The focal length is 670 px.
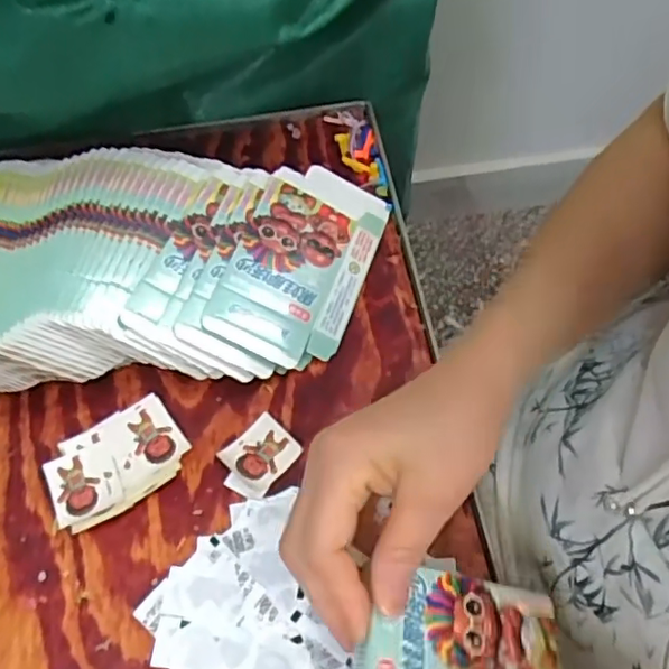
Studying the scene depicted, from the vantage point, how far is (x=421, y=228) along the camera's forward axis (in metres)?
1.197

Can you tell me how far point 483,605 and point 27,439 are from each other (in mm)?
274

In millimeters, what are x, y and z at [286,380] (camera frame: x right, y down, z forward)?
(-30, 28, 414)

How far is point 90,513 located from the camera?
0.373 meters

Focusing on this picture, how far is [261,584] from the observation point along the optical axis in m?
0.350

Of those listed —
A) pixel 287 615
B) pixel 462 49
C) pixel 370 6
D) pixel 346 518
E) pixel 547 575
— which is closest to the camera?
pixel 346 518

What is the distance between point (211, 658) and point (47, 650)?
0.085 m

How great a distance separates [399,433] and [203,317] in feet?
0.516

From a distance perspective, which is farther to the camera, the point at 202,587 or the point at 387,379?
the point at 387,379

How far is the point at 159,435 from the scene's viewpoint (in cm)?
39.6

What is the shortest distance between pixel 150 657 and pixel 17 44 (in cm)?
31.9

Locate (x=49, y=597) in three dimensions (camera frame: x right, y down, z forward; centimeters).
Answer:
(-15.1, 14.0, 35.8)

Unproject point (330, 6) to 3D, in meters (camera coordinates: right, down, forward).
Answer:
(-0.003, -0.205, 0.419)

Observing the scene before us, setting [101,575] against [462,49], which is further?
[462,49]

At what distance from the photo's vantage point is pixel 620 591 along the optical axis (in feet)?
1.121

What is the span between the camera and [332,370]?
419 millimetres

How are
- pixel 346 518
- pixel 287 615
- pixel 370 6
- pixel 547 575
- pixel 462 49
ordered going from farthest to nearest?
pixel 462 49 → pixel 370 6 → pixel 547 575 → pixel 287 615 → pixel 346 518

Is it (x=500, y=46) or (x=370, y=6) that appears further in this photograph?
(x=500, y=46)

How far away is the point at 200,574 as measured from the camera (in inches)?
14.12

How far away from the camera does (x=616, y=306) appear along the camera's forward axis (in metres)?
0.411

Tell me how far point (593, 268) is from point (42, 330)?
0.321 metres

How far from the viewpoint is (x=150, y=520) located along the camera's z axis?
0.376 meters

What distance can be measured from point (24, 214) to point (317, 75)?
24.1 centimetres
